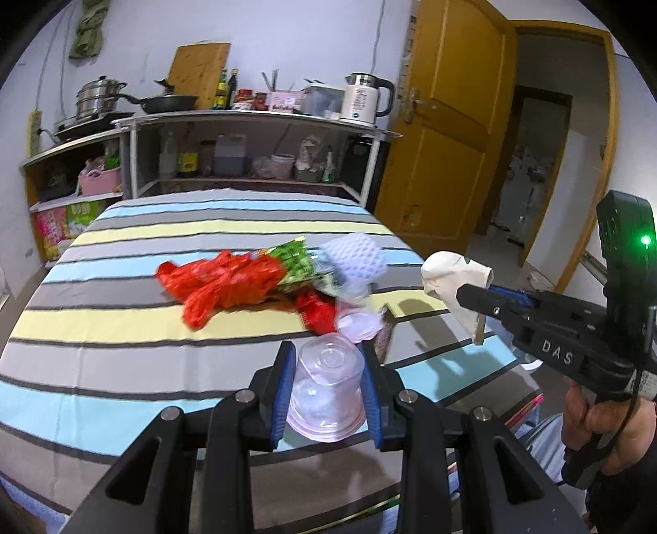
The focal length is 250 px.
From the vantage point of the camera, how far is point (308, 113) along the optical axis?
98.8 cm

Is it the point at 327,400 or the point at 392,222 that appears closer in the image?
the point at 327,400

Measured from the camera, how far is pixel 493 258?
78.83 inches

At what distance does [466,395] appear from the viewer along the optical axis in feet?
0.596

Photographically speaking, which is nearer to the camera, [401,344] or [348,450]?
[348,450]

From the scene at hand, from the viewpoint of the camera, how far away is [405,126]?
970mm

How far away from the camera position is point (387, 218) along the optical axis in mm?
1255

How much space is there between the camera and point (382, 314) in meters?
0.233

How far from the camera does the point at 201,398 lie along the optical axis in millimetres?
146

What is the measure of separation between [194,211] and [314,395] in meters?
0.409

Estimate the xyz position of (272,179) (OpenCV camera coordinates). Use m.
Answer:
(-0.262, -0.514, 1.171)

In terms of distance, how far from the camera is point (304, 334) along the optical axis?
21.9cm

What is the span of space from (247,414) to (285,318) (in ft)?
0.538

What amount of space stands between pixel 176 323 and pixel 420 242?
4.678 ft

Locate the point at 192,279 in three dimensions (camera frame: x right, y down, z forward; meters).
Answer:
(-0.115, -0.002, 0.198)

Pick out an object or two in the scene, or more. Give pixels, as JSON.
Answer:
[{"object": "clear plastic cup", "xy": [327, 386]}]

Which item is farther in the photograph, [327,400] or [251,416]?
[327,400]

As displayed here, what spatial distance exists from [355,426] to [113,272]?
31.0 cm
